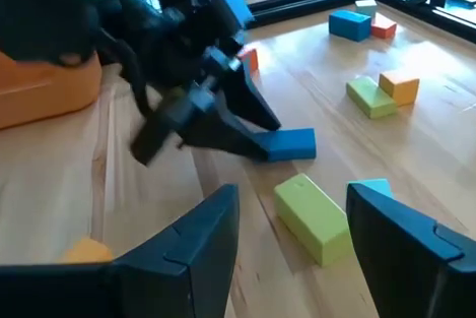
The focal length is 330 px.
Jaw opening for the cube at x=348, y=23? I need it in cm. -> 4
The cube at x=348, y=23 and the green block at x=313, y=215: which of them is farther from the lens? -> cube
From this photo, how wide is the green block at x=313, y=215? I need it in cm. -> 4
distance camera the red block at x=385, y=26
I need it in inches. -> 19
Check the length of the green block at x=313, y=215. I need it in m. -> 0.07
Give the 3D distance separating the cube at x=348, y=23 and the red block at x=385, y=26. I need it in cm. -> 5
